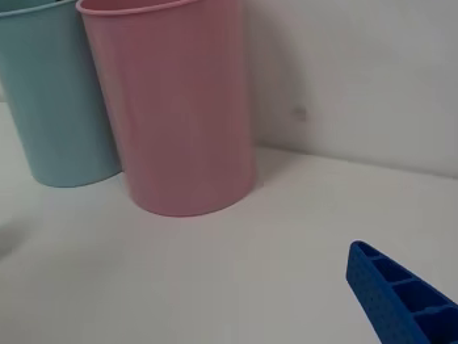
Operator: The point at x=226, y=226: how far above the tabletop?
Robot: Roughly 0.000 meters
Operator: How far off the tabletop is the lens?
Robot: Roughly 0.318 meters
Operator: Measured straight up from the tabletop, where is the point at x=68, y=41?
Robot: Roughly 0.179 meters
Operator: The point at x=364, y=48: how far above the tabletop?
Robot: Roughly 0.131 meters
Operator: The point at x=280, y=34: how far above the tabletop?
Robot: Roughly 0.144 meters
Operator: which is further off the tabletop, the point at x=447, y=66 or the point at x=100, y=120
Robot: The point at x=447, y=66
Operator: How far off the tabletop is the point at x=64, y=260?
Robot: Roughly 0.000 meters
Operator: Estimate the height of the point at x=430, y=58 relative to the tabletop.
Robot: Roughly 0.124 meters
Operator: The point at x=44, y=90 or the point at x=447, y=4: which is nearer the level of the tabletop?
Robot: The point at x=44, y=90
